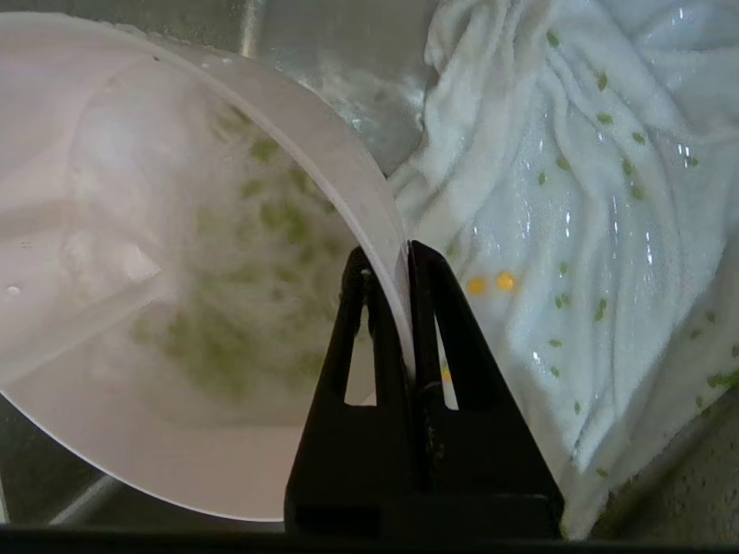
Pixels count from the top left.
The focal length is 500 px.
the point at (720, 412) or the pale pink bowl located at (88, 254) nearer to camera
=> pale pink bowl located at (88, 254)
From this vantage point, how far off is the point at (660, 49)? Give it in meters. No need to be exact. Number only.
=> 0.25
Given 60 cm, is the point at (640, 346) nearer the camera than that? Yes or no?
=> Yes.
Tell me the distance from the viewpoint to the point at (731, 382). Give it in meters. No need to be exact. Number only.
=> 0.29
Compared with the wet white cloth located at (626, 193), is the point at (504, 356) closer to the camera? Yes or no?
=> No.
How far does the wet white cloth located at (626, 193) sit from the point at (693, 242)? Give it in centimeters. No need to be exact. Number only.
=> 4
